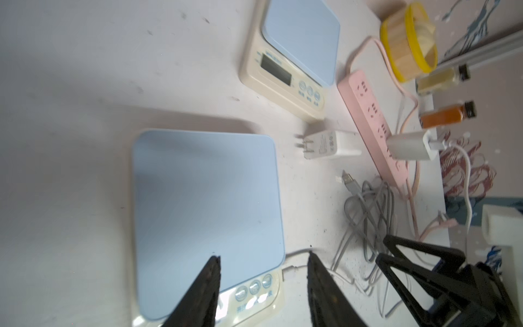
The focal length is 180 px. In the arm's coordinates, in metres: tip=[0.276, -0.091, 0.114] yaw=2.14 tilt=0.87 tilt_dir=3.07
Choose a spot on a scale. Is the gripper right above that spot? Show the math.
Scale: at (207, 210)
Spot straight below the gripper: (212, 240)
Gap right in the image ≈ -0.006 m
Gap up in the image ≈ 0.022 m
Image right, in the arm's axes = (cos(yaw), sin(yaw)) = (cos(2.14), sin(2.14)) = (-0.539, 0.842)
Image up, in the arm's axes = (-sin(yaw), cos(yaw)) = (-0.842, -0.539)
Move = gap right × image right + gap up × image up = -0.006 × (-0.539, 0.842) + 0.022 × (-0.842, -0.539) = (-0.015, -0.017) m
New position = tip + move = (0.276, -0.091) + (-0.015, -0.017) = (0.261, -0.108) m
Length of the move = √((-0.015)² + (-0.017)²) = 0.023 m
Lined up (within 0.02 m)? 0.023 ≥ 0.02, so no
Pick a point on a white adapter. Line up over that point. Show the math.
White adapter: at (329, 144)
Spot straight below the gripper: (212, 240)
Gap right in the image ≈ 0.138 m
Gap up in the image ≈ 0.092 m
Image right, in the arm's axes = (cos(yaw), sin(yaw)) = (cos(2.14), sin(2.14)) = (-0.539, 0.842)
Image up, in the arm's axes = (-sin(yaw), cos(yaw)) = (-0.842, -0.539)
Move = gap right × image right + gap up × image up = 0.138 × (-0.539, 0.842) + 0.092 × (-0.842, -0.539) = (-0.152, 0.067) m
New position = tip + move = (0.276, -0.091) + (-0.152, 0.067) = (0.124, -0.024) m
Length of the move = √((-0.152)² + 0.067²) = 0.166 m
Lined up already (within 0.02 m)? 0.166 ≥ 0.02, so no
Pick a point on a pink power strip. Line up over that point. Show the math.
Pink power strip: at (356, 93)
Spot straight below the gripper: (212, 240)
Gap right in the image ≈ 0.241 m
Gap up in the image ≈ 0.195 m
Image right, in the arm's axes = (cos(yaw), sin(yaw)) = (cos(2.14), sin(2.14)) = (-0.539, 0.842)
Image up, in the arm's axes = (-sin(yaw), cos(yaw)) = (-0.842, -0.539)
Move = gap right × image right + gap up × image up = 0.241 × (-0.539, 0.842) + 0.195 × (-0.842, -0.539) = (-0.294, 0.098) m
New position = tip + move = (0.276, -0.091) + (-0.294, 0.098) = (-0.018, 0.007) m
Length of the move = √((-0.294)² + 0.098²) = 0.310 m
Lined up already (within 0.02 m)? 0.310 ≥ 0.02, so no
